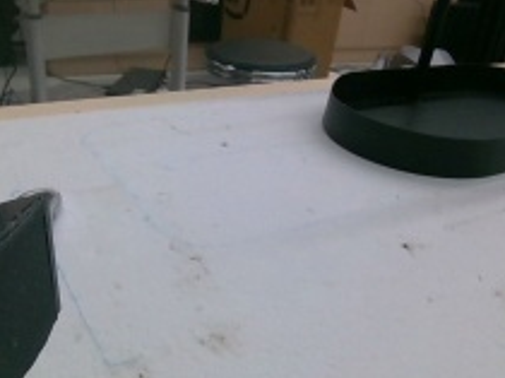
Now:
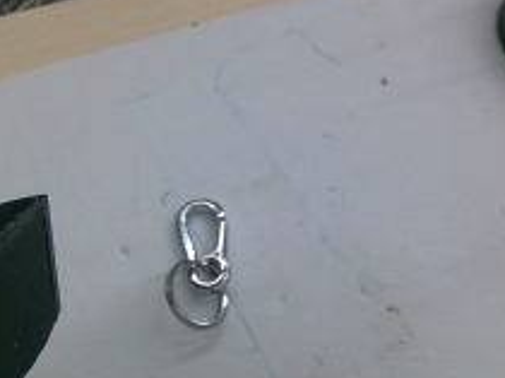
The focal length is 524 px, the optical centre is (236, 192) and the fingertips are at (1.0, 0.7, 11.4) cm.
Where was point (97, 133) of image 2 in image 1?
out of view
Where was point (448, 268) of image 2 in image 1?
[252, 237]
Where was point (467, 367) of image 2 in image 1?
[255, 293]
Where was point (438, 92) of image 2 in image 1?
[268, 151]
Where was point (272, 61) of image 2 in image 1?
[134, 131]
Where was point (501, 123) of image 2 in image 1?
[316, 167]
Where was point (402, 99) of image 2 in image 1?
[237, 153]
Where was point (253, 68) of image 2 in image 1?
[117, 133]
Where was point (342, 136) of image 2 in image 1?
[181, 168]
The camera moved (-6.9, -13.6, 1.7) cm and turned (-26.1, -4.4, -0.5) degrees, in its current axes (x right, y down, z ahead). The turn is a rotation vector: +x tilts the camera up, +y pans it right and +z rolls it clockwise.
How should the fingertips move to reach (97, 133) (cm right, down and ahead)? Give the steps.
Same point in image 1: out of view, so can't triangulate
Depth by eye ~ 28.1 cm
Right of the camera = (x - centre x) * depth / focal length = (97 - 236) * 28.1 / 524 = -7.5 cm
Down from the camera = (y - centre y) * depth / focal length = (133 - 192) * 28.1 / 524 = -3.2 cm
Offset = (right, down, depth) - fingertips = (-7.5, -3.2, 28.1) - (1.0, 0.7, 11.4) = (-8.5, -3.9, 16.7) cm
Is that point where the fingertips would close? no
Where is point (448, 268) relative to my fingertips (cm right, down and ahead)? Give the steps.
Same point in image 1: (252, 237)
Lens distortion: small
Without the rotation = (252, 237) rotated by (26.1, 4.4, 0.5) degrees = (296, -11)
Parallax in y = -11 - 268 = -279 px
Pixels from centre = -11 - 192 = -203 px
Depth = (focal length * move down - pixels from centre * move ahead) / parallax = (524 * (-13.6) - (-203) * 1.7) / (-279) = (-7126.4 - (-345.1)) / (-279) = -6781.3 / (-279) = 24.3 cm
Right of the camera = (x - centre x) * depth / focal length = (448 - 236) * 24.3 / 524 = 9.8 cm
Down from the camera = (y - centre y) * depth / focal length = (268 - 192) * 24.3 / 524 = 3.5 cm
Offset = (right, down, depth) - fingertips = (9.8, 3.5, 24.3) - (1.0, 0.7, 11.4) = (8.8, 2.8, 12.9) cm
Is that point where the fingertips would close? no
